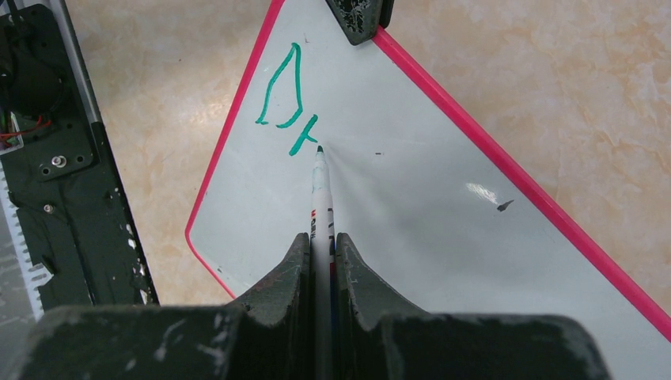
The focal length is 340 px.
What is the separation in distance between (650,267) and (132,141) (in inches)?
23.46

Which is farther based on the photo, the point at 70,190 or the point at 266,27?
the point at 70,190

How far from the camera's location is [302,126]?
0.193 metres

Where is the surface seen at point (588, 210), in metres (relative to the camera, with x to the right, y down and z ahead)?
(0.281, 0.020, 0.377)

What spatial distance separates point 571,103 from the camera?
384 mm

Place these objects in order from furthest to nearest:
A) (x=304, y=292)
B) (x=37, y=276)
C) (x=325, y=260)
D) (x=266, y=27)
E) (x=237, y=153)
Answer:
(x=37, y=276), (x=237, y=153), (x=266, y=27), (x=325, y=260), (x=304, y=292)

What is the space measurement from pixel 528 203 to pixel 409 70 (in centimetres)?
7.4

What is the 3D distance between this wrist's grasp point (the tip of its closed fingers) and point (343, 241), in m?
0.027

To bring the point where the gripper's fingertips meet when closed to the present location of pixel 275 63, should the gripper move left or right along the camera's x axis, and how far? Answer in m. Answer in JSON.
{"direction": "left", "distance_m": 0.028}

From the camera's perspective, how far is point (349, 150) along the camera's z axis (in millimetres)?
183

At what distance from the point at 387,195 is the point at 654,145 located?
0.389 m

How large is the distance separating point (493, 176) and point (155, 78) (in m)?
0.391

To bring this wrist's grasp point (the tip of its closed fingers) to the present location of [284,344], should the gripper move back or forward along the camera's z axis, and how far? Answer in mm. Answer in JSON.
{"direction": "back", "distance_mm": 103}

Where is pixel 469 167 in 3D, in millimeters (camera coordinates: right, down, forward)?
(58, -11, 149)

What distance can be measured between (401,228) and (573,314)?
0.089 metres

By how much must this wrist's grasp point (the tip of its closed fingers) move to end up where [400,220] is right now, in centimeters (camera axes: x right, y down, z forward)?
(3.9, -0.5, 3.8)

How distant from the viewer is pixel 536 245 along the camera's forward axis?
14.9cm

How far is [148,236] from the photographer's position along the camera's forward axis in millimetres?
381

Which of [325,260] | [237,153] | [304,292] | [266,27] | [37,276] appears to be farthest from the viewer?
[37,276]

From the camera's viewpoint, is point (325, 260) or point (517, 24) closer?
point (325, 260)

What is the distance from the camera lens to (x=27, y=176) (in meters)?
0.380

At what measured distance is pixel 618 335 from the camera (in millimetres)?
150

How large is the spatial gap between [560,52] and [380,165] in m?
0.349

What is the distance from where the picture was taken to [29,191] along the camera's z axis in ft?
1.243

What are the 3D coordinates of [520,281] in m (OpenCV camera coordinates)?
(0.089, 0.043, 0.165)

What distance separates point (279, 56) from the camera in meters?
0.179

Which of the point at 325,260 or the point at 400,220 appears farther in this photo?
the point at 400,220
